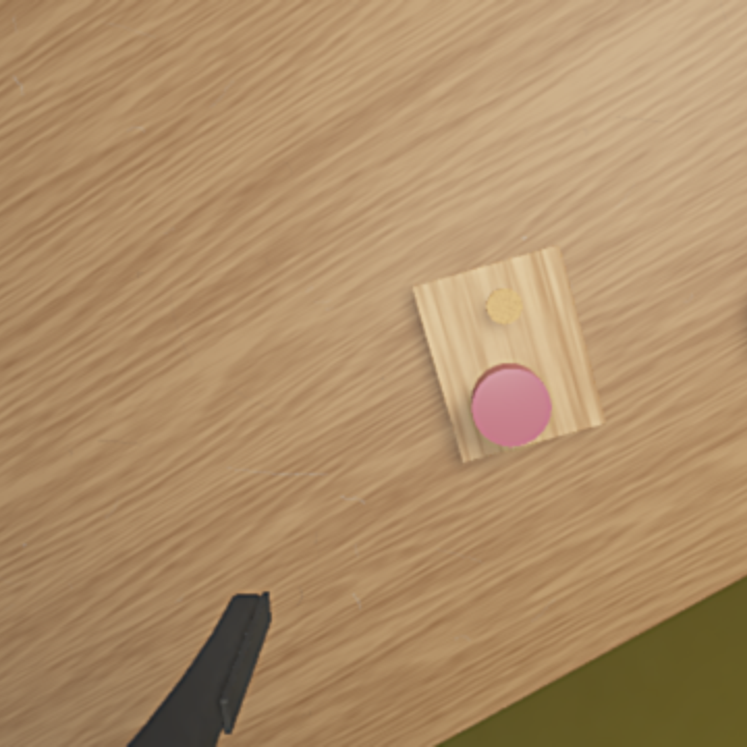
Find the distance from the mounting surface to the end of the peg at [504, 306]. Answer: 0.01 meters.
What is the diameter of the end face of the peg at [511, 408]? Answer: 0.05 meters.
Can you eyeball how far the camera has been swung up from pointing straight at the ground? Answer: 11 degrees.
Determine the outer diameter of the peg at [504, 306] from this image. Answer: 0.02 meters.
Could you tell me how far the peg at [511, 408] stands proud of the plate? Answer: 0.03 meters.
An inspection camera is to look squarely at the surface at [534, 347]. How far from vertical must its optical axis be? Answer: 0 degrees.
